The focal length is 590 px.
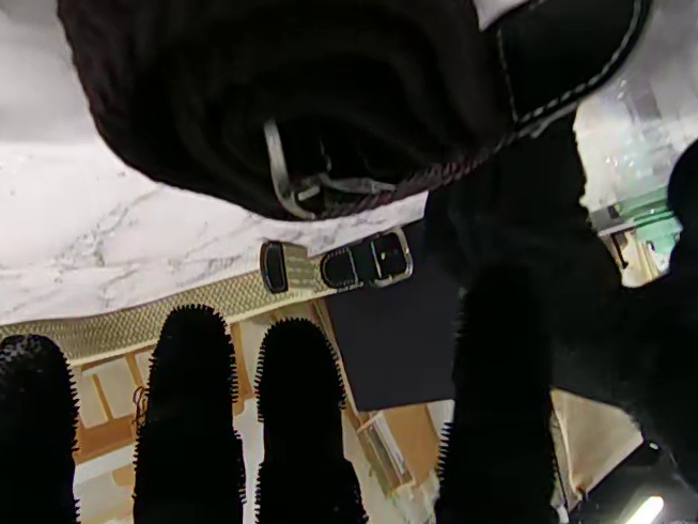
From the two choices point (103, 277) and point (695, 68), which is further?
point (103, 277)

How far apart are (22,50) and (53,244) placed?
0.141 meters

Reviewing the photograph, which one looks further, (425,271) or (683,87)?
(425,271)

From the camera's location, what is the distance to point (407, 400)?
501 mm

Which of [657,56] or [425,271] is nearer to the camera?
[657,56]

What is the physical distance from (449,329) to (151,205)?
303mm

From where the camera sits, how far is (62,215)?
199 mm

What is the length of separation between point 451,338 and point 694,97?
0.745 feet

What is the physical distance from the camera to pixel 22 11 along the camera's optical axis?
9.6cm

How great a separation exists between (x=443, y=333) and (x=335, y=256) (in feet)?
0.353

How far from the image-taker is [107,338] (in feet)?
1.425

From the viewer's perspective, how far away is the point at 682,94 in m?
0.327

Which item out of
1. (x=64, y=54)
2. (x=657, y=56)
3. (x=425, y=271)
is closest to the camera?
(x=64, y=54)

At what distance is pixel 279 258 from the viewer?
36.7 centimetres

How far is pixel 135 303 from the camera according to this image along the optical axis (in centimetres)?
44.9

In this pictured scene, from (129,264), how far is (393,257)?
0.225 metres

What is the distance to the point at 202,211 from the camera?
0.254 m

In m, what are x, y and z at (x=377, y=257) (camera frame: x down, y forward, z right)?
(-0.003, 0.476, 0.022)

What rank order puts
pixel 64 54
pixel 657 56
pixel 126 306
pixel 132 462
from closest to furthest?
pixel 64 54, pixel 657 56, pixel 126 306, pixel 132 462

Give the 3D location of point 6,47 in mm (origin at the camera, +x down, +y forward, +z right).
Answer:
(-39, 103, -63)

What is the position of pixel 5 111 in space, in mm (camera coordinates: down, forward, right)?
(-33, 123, -75)

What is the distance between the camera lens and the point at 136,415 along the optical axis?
25.00 inches

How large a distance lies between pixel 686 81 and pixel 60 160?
0.292 m
